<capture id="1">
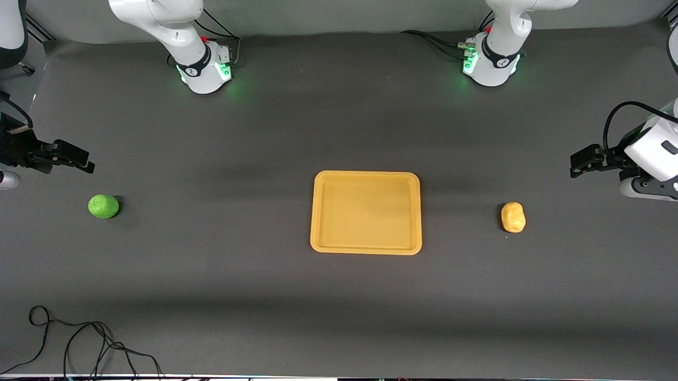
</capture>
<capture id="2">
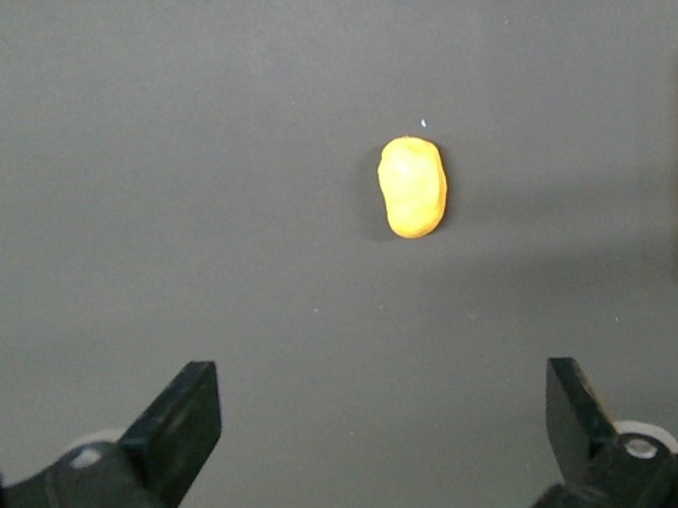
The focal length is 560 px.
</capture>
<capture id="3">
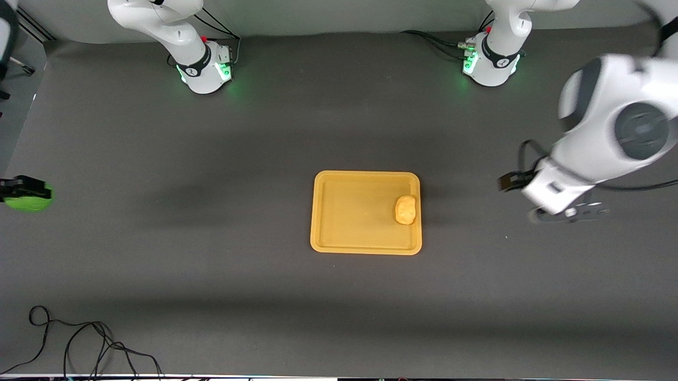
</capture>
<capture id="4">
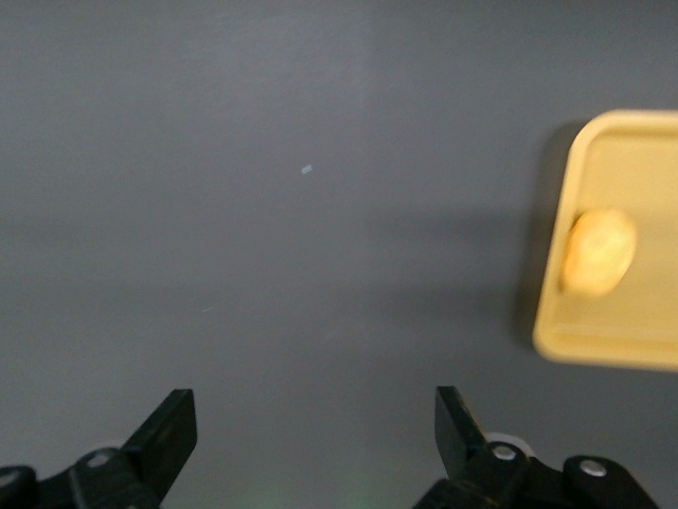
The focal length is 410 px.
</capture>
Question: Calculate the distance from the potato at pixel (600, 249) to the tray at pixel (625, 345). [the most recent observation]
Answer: The distance is about 0.143 metres.

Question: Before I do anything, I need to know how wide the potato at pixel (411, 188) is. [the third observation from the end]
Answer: It measures about 0.060 metres.

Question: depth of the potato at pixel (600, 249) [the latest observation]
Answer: It's about 0.400 metres away.

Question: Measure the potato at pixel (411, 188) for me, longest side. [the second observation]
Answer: Probably 0.092 metres.

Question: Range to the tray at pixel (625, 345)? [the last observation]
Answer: Depth: 0.464 metres.

